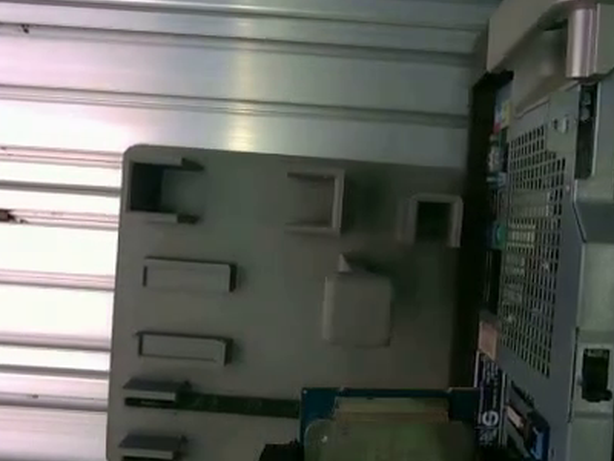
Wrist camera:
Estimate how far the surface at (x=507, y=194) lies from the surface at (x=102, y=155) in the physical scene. 252 mm.
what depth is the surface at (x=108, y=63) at 395 mm.
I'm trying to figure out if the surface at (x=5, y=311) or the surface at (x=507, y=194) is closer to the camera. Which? The surface at (x=507, y=194).
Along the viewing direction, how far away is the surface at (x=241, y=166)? 385 mm.
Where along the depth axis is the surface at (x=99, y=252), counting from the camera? 398 mm.
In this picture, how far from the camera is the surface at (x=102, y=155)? 397 mm.
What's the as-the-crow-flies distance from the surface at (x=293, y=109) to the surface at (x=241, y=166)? 49 mm.
